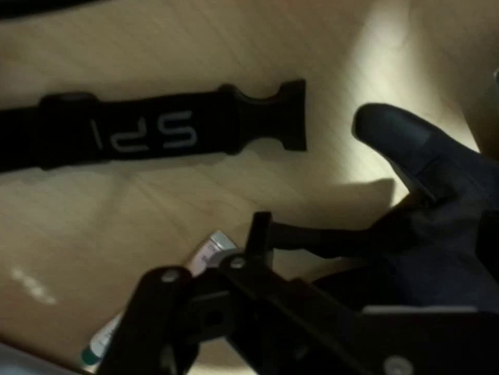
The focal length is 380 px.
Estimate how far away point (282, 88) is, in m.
0.176
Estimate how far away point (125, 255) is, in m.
0.207
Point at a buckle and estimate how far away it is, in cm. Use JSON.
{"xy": [67, 142], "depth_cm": 15.9}
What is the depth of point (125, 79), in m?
0.165
